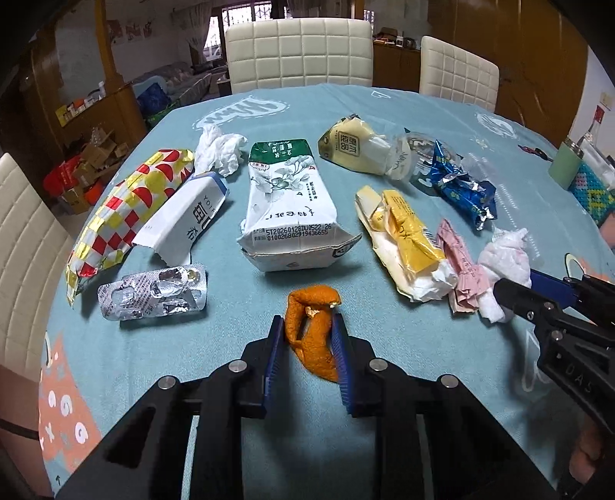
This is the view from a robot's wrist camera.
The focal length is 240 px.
> how far past the surface at (141, 330) is the surface at (357, 61), depth-wise
33.7 cm
> What's the depth to the surface at (174, 305)?
11.9 cm
> Work out how far the surface at (141, 330) is from the surface at (245, 202).
13.1 cm
> What depth would a depth sensor at the camera report for the surface at (475, 127)?
33.9 cm
> What is the Euclidean distance between the surface at (215, 385) and the surface at (357, 61)?
72.6 cm
> If you stretched a string from the surface at (174, 305) straight to the surface at (472, 165), how long would it be?
31.7 cm
